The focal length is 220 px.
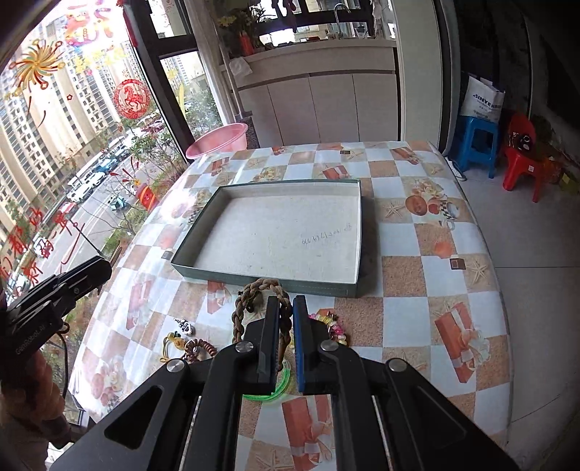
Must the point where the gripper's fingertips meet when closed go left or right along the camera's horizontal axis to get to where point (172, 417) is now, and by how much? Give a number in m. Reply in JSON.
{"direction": "left", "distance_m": 0.032}

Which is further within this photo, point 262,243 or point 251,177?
point 251,177

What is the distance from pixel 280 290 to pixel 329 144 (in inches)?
21.03

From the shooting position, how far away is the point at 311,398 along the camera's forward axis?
20.4cm

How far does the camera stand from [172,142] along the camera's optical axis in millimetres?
1147

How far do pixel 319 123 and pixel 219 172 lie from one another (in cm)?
115.5

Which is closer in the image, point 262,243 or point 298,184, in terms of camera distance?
point 262,243

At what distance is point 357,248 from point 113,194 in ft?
3.61

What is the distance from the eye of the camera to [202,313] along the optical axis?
308 millimetres

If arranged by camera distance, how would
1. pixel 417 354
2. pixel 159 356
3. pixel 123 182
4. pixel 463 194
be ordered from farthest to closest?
pixel 123 182
pixel 463 194
pixel 159 356
pixel 417 354

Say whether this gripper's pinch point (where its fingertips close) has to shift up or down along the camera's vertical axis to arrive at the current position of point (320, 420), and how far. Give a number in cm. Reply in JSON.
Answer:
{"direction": "down", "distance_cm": 14.9}

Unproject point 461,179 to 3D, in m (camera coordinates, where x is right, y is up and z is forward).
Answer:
(1.240, 0.475, 1.141)

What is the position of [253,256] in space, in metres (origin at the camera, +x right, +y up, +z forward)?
(-0.048, -0.014, 0.351)

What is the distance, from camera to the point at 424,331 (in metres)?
0.22

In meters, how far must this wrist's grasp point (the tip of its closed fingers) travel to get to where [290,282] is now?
0.15

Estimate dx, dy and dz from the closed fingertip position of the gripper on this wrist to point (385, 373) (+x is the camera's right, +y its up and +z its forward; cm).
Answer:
(3.3, -0.6, -6.8)

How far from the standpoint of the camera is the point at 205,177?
22.25 inches

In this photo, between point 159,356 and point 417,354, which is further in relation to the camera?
point 159,356

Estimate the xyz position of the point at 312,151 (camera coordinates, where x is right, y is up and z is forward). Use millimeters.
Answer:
(73, 248, 538)

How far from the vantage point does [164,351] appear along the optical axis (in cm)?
27.4

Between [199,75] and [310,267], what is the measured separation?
66.00 inches

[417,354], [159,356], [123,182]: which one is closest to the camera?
[417,354]

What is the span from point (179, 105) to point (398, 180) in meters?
1.30

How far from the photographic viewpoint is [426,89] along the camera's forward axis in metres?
0.86

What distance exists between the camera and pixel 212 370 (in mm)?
60

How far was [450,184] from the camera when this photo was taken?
35.0 centimetres

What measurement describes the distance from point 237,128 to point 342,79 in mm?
747
